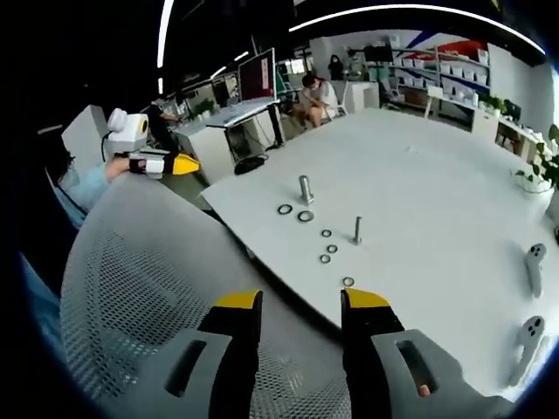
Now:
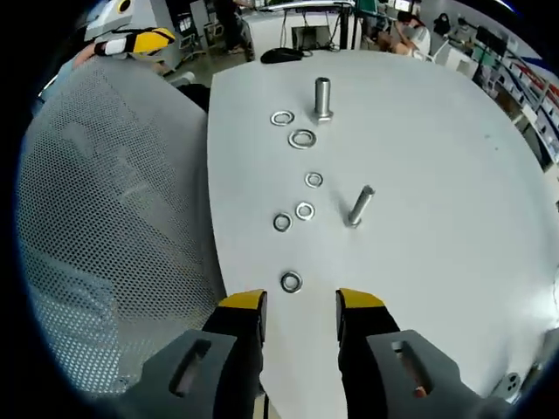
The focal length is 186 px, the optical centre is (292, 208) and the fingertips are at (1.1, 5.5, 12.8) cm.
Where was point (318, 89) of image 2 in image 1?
[303, 184]
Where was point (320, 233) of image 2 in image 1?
[347, 254]
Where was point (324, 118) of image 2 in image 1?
[310, 200]
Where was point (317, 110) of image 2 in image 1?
[305, 197]
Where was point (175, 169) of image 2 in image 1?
[223, 266]
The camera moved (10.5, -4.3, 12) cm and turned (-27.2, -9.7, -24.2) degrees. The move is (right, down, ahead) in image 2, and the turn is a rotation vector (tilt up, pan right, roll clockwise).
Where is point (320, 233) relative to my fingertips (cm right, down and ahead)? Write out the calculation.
In image 1: (347, 254)
Lens distortion: small
Corrected for the turn = (347, 254) rotated by (27.2, 9.7, 24.2) degrees = (374, 193)
Shift in x = 374 - 320 = 54 px
Pixels from centre = 374 - 292 = 82 px
Depth = (focal length × move right - pixels from centre × move ahead) / shift = (186 × 10.5 - 82 × 12) / 54 = (1953 - 984) / 54 = 969 / 54 = 17.9 cm
Right of the camera = (x - centre x) × depth / focal length = (320 - 292) × 17.9 / 186 = 2.7 cm
Down from the camera = (y - centre y) × depth / focal length = (233 - 208) × 17.9 / 186 = 2.4 cm
From the fingertips = (right, down, depth) - fingertips = (2.7, 2.4, 17.9) - (1.1, 5.5, 12.8) = (1.6, -3.1, 5.1) cm
Would closing now pinch that exact spot? no
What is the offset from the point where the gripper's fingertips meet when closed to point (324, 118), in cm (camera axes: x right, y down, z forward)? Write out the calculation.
In image 1: (310, 200)
Lens distortion: small
Corrected for the turn = (310, 200) rotated by (27.2, 9.7, 24.2) degrees = (370, 121)
Shift in x = 370 - 324 = 46 px
Pixels from centre = 370 - 292 = 78 px
Depth = (focal length × move right - pixels from centre × move ahead) / shift = (186 × 10.5 - 78 × 12) / 46 = (1953 - 936) / 46 = 1017 / 46 = 22.1 cm
Right of the camera ≈ 4.2 cm
Down from the camera ≈ -12.0 cm
From the fingertips = (right, down, depth) - fingertips = (4.2, -12.0, 22.1) - (1.1, 5.5, 12.8) = (3.1, -17.5, 9.3) cm
Would closing now pinch that exact spot? no
